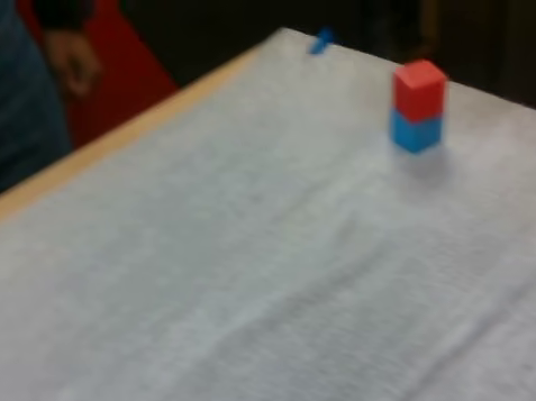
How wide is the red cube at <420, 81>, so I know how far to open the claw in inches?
approx. 1.9 inches
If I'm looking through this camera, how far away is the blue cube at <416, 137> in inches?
approx. 27.5 inches
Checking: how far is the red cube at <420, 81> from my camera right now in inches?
approx. 26.1 inches
